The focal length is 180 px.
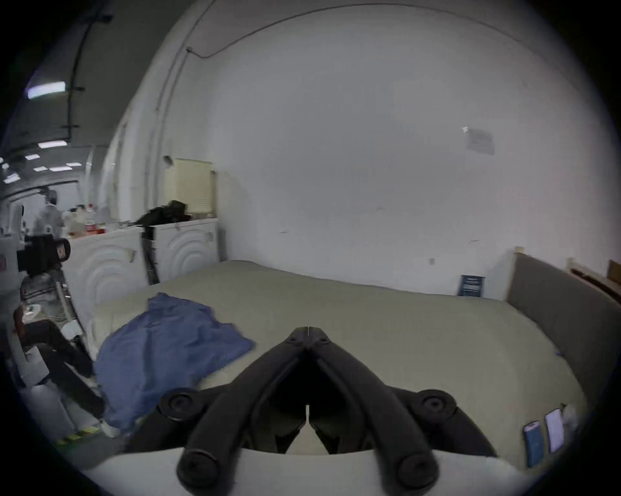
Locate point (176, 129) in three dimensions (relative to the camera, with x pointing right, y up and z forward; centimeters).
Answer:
(-156.9, 139.1, 147.1)

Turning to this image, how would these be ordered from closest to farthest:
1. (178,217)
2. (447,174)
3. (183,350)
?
1. (183,350)
2. (447,174)
3. (178,217)

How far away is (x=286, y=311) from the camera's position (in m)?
0.716

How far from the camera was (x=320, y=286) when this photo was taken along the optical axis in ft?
3.273

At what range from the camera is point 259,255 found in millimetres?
1387

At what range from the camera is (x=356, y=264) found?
1.104m

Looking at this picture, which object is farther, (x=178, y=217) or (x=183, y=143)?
(x=183, y=143)

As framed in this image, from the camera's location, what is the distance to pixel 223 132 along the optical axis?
4.409 ft

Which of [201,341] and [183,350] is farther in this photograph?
[201,341]

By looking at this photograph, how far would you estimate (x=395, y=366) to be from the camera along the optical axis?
16.39 inches

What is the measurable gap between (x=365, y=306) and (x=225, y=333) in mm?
583

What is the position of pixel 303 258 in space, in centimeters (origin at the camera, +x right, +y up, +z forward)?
(-4.9, -6.6, 123.9)

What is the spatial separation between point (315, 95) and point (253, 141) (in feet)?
1.930

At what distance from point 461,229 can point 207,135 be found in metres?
2.241

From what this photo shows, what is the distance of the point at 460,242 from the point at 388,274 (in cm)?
48.9

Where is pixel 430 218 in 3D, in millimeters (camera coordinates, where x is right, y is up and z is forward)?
(675, 168, 895)

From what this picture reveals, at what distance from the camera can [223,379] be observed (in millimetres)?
352

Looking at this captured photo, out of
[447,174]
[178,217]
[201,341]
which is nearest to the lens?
[201,341]

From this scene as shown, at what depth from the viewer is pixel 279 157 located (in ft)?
3.865

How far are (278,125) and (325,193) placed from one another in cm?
64.1

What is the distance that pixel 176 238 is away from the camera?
101.5 cm

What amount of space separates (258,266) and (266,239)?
0.670 ft

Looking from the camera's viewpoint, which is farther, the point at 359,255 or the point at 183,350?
the point at 359,255
